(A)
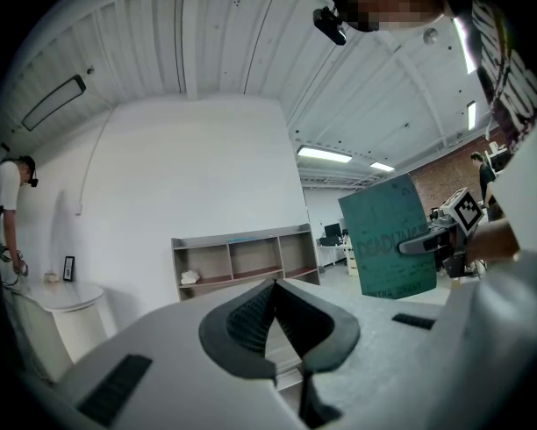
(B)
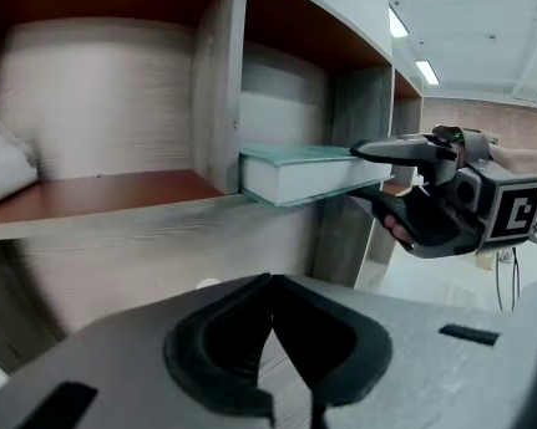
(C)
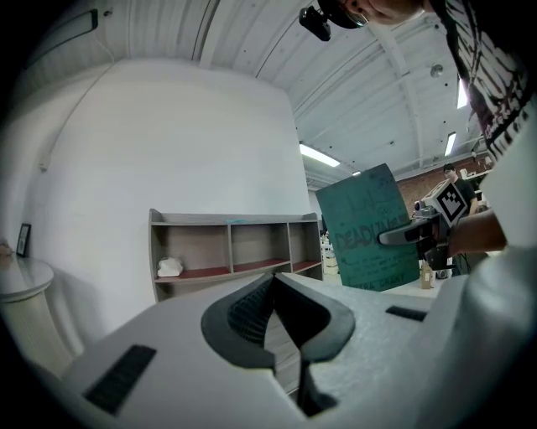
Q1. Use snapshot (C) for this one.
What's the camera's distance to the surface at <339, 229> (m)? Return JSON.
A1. {"estimate_m": 0.246}

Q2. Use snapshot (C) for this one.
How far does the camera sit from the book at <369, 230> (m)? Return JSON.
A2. {"estimate_m": 0.211}

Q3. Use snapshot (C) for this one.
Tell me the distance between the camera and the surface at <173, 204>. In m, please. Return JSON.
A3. {"estimate_m": 0.516}

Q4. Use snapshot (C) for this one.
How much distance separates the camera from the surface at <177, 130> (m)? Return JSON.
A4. {"estimate_m": 0.562}

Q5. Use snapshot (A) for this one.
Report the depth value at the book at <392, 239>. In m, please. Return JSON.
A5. {"estimate_m": 0.204}

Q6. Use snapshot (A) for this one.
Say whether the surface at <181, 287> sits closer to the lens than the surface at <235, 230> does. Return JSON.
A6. {"estimate": true}

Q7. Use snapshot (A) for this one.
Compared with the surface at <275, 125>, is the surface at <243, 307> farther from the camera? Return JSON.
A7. {"estimate": false}

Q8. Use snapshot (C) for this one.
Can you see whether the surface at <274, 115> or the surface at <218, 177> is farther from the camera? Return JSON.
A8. {"estimate": "surface at <274, 115>"}

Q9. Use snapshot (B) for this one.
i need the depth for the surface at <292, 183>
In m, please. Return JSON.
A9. {"estimate_m": 0.137}

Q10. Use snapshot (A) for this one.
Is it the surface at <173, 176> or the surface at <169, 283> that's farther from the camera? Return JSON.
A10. {"estimate": "surface at <173, 176>"}

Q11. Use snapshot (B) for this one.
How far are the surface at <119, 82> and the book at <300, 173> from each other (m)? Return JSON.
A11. {"estimate_m": 0.236}

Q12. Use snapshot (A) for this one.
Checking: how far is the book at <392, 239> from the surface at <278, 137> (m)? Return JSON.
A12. {"estimate_m": 1.271}

